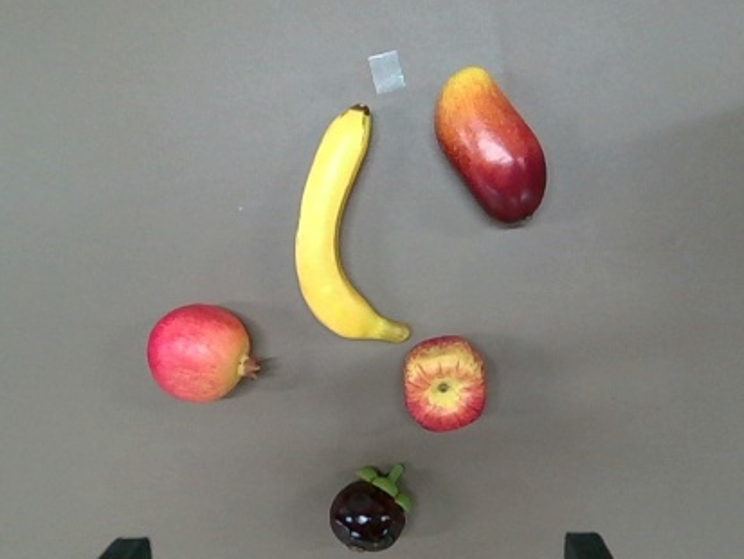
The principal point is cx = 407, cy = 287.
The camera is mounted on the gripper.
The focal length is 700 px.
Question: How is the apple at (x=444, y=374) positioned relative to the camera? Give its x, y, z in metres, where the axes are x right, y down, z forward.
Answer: (0.028, 0.066, 0.533)

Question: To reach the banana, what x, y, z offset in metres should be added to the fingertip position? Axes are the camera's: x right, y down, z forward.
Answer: (-0.049, -0.055, 0.391)

